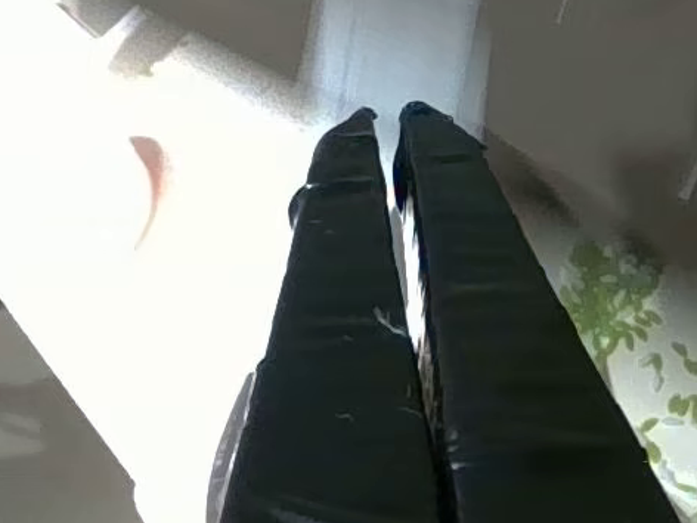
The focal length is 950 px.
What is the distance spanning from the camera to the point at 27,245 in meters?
0.695

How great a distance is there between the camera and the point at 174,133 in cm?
67.3

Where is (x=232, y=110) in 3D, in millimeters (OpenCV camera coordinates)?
(-83, -107, 656)

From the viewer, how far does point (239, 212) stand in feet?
2.026

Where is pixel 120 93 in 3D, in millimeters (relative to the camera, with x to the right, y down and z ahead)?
(-178, -130, 715)

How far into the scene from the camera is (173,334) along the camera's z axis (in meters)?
0.602

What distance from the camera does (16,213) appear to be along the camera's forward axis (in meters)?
0.715

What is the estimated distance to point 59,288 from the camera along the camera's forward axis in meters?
0.665

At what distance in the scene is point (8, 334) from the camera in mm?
825

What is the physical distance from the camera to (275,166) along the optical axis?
0.616 meters

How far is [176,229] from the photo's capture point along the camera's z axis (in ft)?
2.086
